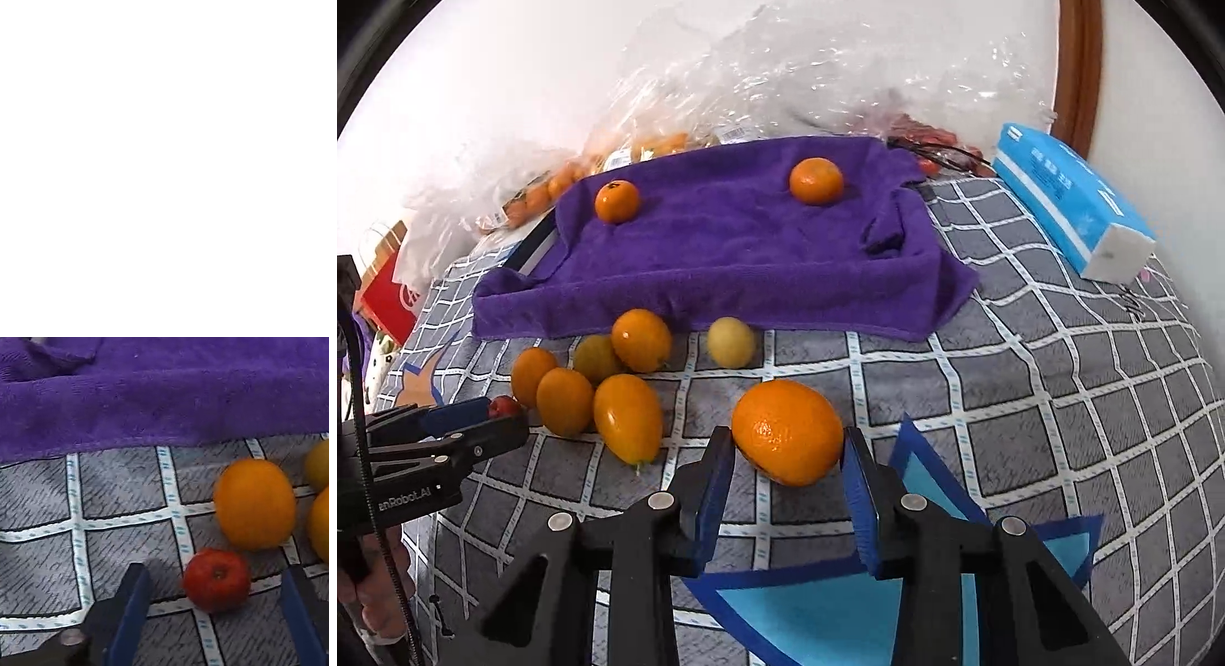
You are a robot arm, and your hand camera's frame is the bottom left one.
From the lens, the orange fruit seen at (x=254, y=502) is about 12.0 centimeters away.
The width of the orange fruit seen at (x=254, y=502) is 3.1 centimeters.
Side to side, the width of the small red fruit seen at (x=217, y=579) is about 2.4 centimeters.
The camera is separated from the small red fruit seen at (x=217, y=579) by 11.0 centimeters.
